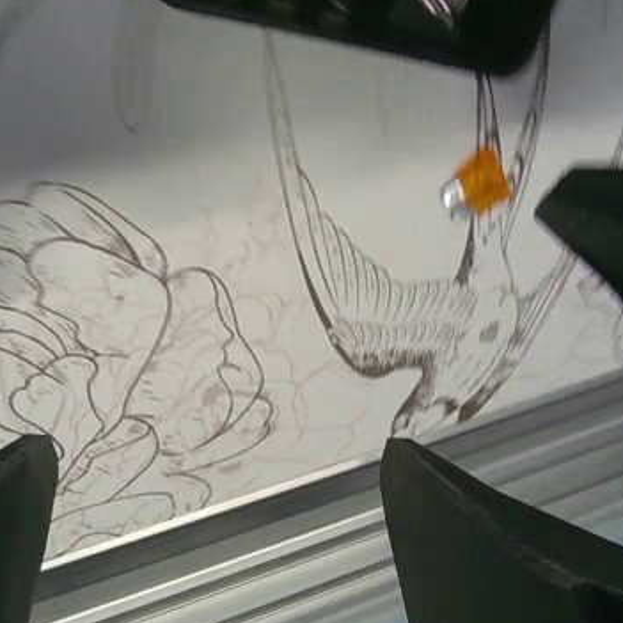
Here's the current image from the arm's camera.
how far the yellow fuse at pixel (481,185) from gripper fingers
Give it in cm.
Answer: 12.5
